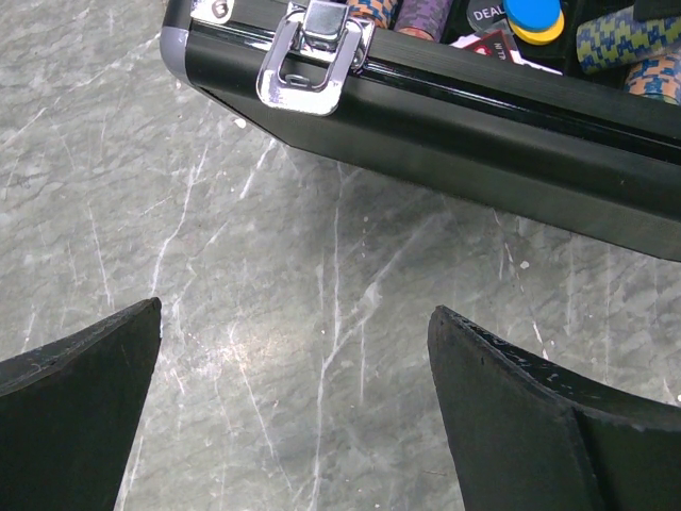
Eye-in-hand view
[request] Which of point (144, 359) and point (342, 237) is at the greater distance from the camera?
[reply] Point (342, 237)
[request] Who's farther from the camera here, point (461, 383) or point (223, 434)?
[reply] Point (223, 434)
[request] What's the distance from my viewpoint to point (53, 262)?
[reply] About 35.3 cm
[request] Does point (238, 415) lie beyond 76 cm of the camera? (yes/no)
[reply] No
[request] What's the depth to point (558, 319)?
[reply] About 35.6 cm
